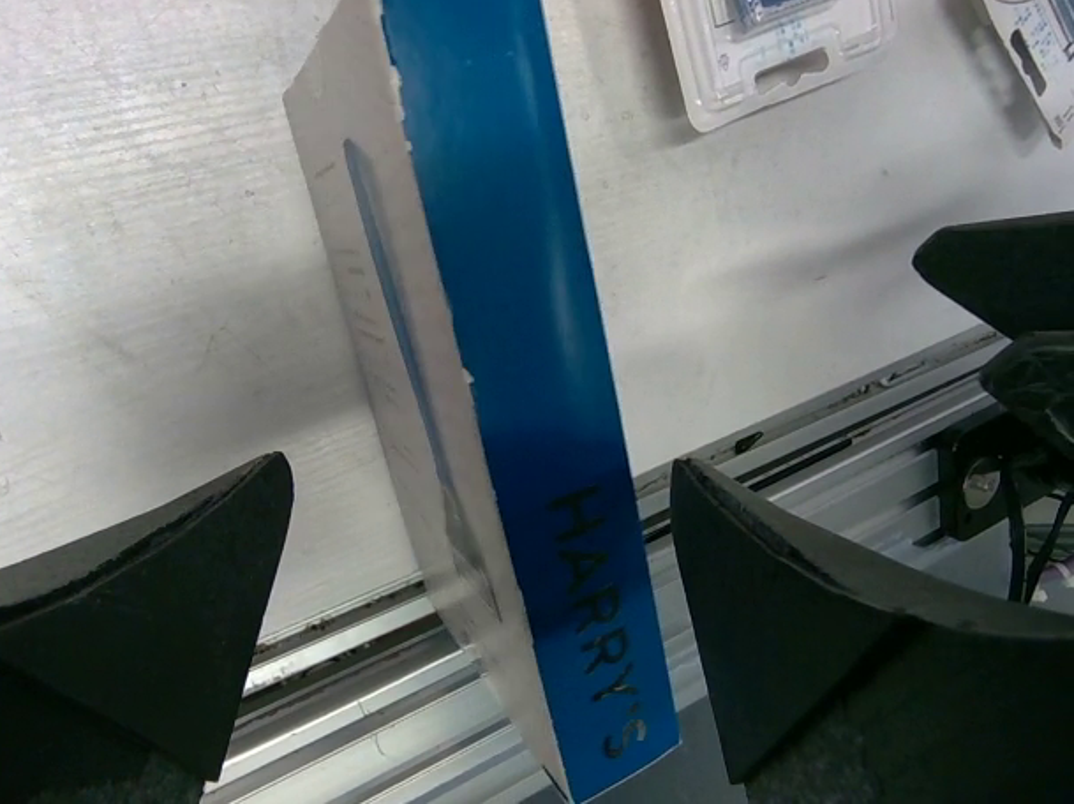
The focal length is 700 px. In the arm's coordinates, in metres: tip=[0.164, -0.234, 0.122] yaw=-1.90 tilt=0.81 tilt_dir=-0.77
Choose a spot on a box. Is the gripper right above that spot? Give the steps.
Box: at (425, 108)
Where the gripper would land: (482, 468)
Offset right in the picture: about -0.014 m
Offset up in the picture: about 0.070 m
Picture right, in the arm's axes = (cos(yaw), sin(yaw)) = (cos(-1.90), sin(-1.90)) = (-0.323, -0.946)
Picture up, in the arm's axes = (-sin(yaw), cos(yaw)) = (0.946, -0.323)
Move = offset right * picture right + offset up * picture up = -0.014 * (-0.323, -0.946) + 0.070 * (0.946, -0.323) = (0.071, -0.009) m
Goal = tip + move = (0.164, -0.234) + (0.071, -0.009) = (0.235, -0.243) m
Length of the move = sqrt(0.071^2 + (-0.009)^2) = 0.072 m
Lined up (within 0.02 m)? 0.072 >= 0.02, so no
